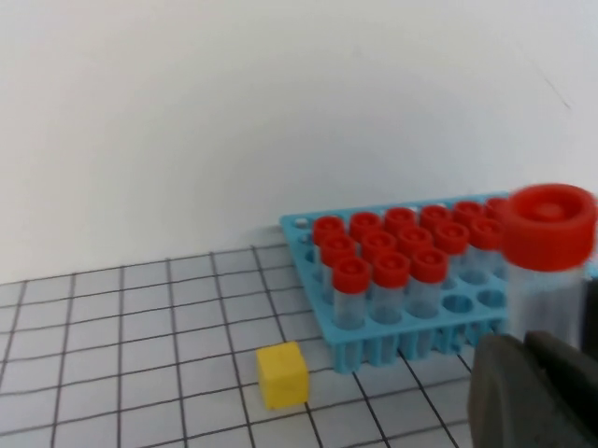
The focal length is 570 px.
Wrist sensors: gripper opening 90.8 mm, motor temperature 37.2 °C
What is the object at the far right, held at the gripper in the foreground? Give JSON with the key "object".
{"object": "clear vial with a red cap"}
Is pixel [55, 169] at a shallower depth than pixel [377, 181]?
yes
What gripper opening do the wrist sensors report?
The gripper opening is 90.8 mm.
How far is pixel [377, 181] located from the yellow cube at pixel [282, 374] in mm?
roughly 291 millimeters
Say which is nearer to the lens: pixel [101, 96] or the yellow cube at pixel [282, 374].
the yellow cube at pixel [282, 374]
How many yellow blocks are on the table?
Just one
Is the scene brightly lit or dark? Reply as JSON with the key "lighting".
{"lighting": "bright"}
